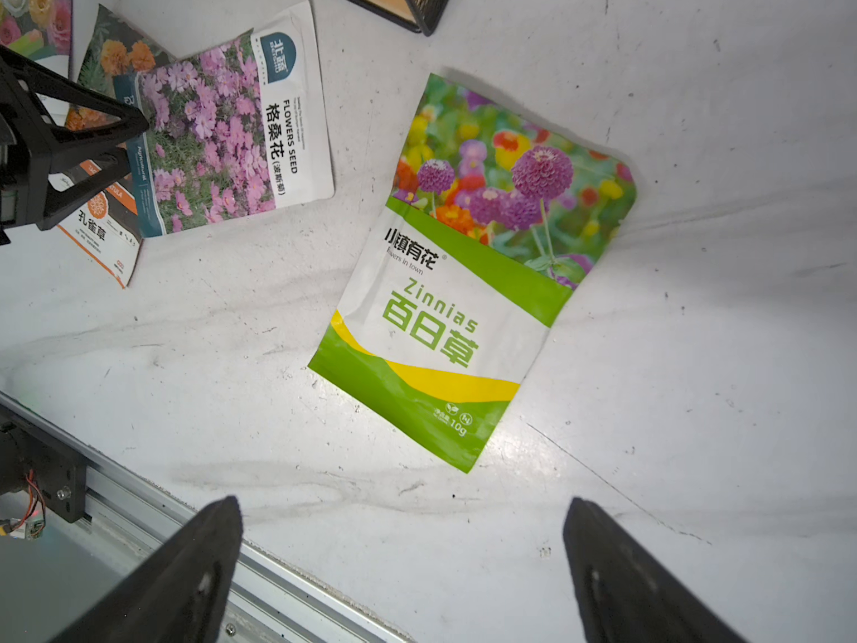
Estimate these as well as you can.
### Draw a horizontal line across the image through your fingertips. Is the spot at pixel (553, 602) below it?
yes

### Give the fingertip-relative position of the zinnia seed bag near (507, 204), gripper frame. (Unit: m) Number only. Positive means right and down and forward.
[0.052, -0.046, 0.136]

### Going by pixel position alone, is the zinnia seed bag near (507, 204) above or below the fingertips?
above

